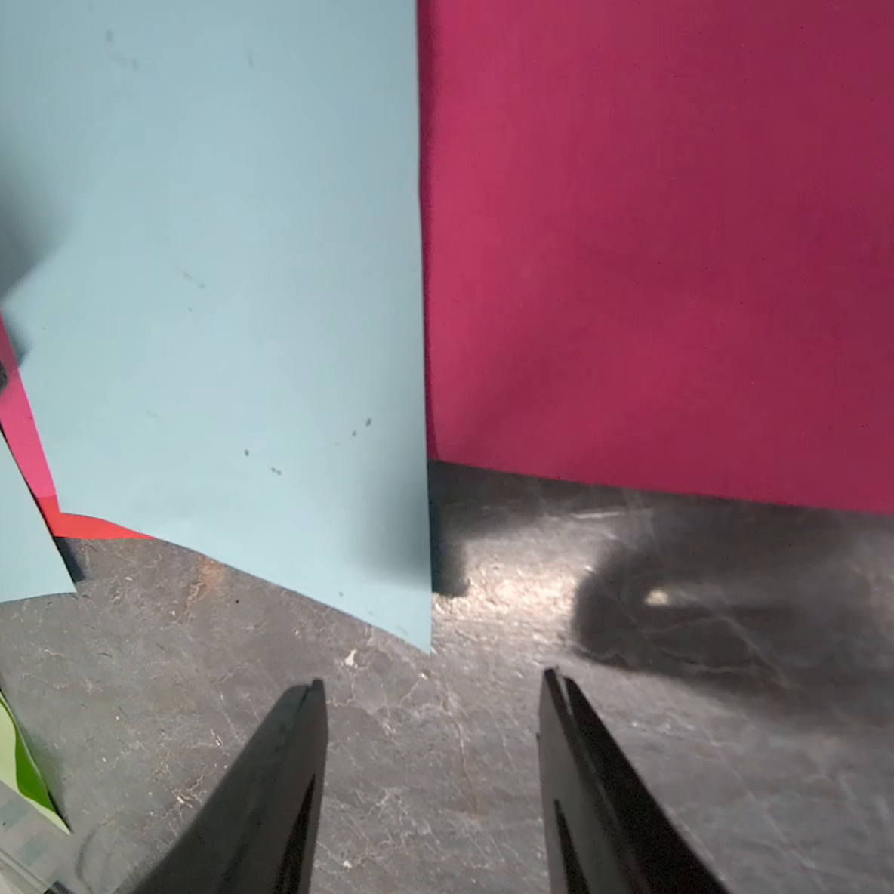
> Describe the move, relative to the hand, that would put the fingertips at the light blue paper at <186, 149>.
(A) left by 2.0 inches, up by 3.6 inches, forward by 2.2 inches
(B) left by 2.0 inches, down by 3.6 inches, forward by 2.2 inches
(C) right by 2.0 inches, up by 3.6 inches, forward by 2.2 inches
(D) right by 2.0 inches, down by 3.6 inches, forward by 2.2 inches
A
